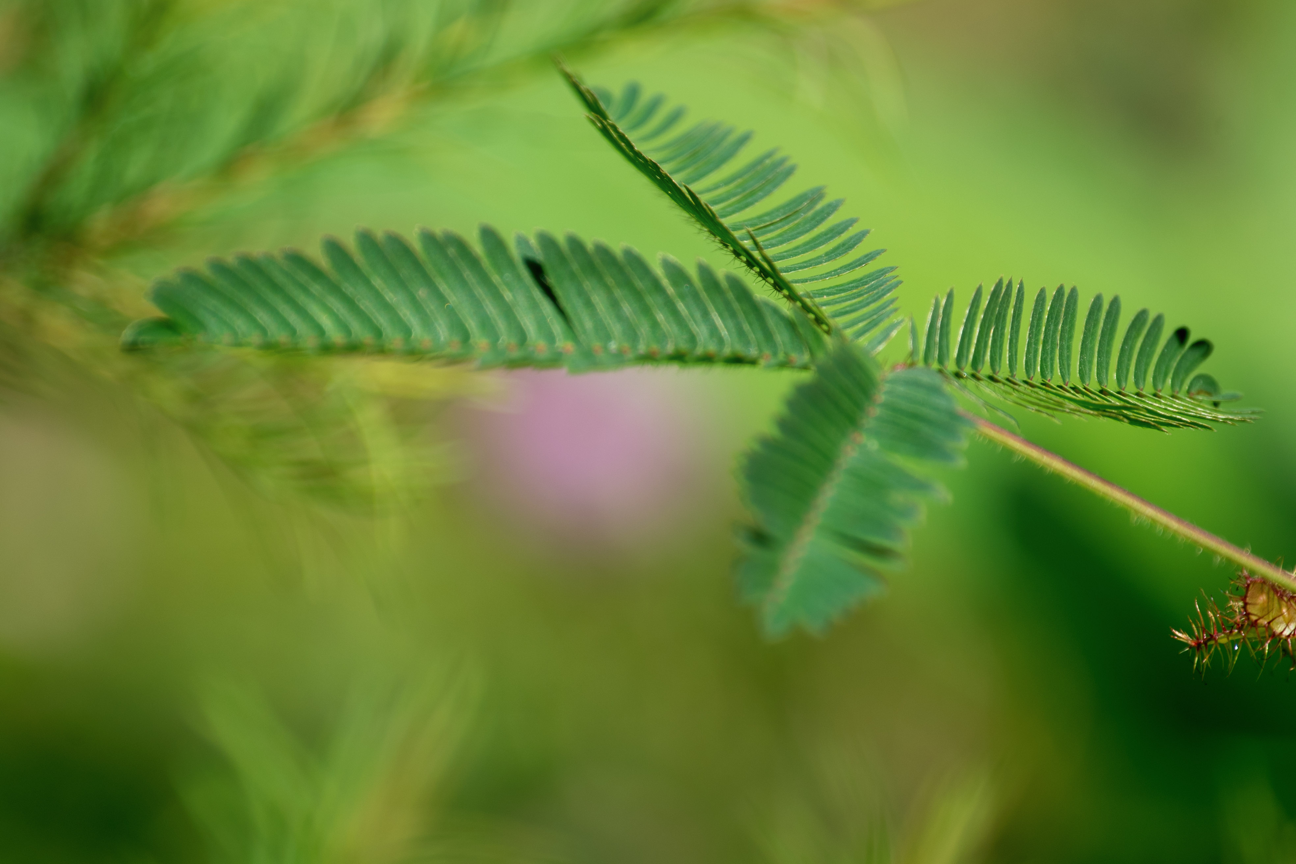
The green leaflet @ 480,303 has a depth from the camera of 91 mm.
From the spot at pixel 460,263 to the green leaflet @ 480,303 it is 3 mm.
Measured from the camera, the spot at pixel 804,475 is 72 mm away.
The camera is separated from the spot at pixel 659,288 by 88 mm.
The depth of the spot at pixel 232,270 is 93 mm.
